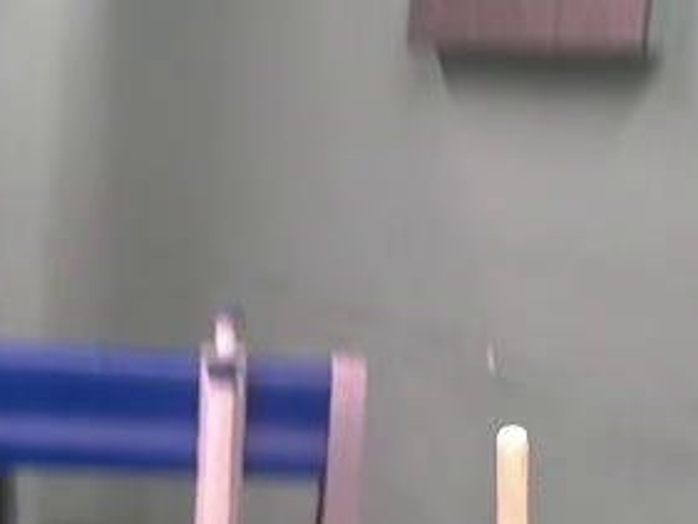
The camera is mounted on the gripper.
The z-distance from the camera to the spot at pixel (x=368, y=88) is 41 inches.
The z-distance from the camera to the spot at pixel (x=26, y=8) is 63 inches.
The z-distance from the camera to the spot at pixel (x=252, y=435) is 22 inches.
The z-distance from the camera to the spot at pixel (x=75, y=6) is 59 inches.
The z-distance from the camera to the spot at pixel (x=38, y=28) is 62 inches.
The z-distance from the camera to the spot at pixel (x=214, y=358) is 22 inches.
